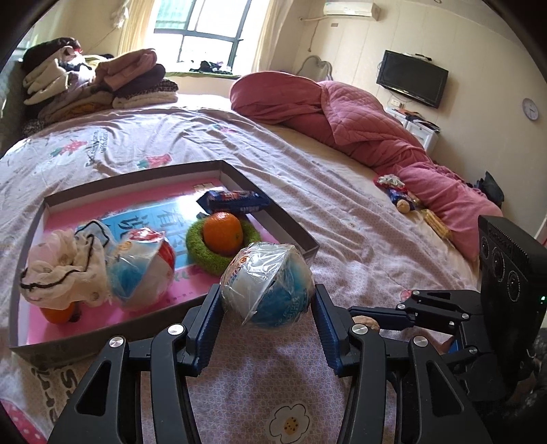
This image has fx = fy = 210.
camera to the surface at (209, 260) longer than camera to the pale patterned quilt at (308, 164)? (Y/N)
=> N.
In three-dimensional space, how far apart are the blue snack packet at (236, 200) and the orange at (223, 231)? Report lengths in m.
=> 0.042
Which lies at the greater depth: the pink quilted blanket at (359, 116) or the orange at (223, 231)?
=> pink quilted blanket
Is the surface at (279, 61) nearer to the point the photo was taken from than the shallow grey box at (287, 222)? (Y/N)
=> N.
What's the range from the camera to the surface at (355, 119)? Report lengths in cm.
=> 59.5
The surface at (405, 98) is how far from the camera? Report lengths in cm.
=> 159.3
